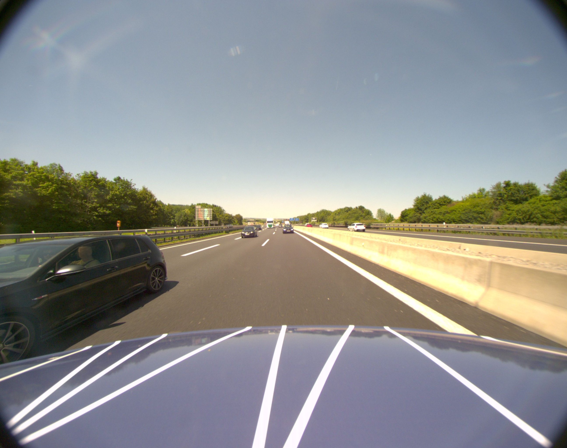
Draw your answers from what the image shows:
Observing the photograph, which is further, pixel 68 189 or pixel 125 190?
pixel 125 190

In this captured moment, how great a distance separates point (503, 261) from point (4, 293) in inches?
389

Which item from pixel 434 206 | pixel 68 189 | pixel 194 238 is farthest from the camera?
pixel 434 206

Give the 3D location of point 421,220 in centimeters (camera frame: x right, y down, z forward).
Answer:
(4291, -169, 6237)

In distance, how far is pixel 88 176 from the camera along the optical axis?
39.2 metres

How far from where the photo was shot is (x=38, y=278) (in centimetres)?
372

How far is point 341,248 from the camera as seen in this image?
11.5 metres

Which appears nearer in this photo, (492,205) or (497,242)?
(497,242)

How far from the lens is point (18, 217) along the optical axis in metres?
32.2

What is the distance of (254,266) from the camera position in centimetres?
799

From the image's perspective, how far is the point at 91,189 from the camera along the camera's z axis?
1554 inches

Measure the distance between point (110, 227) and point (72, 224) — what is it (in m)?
6.45

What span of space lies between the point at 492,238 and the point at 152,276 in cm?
2313

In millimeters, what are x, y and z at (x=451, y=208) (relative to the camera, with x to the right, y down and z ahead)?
(44305, -4672, 52777)

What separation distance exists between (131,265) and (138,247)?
586 mm

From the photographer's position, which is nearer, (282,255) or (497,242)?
(282,255)

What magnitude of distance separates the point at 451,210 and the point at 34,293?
68890 mm

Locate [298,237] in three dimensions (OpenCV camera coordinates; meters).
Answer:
(1.60, 1.31, 22.58)

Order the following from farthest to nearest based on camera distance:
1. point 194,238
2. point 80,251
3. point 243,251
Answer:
point 194,238 > point 243,251 > point 80,251

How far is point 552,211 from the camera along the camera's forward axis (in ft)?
112

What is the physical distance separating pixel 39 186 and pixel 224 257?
44.3 m

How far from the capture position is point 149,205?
51898mm

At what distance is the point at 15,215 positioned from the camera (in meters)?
31.2
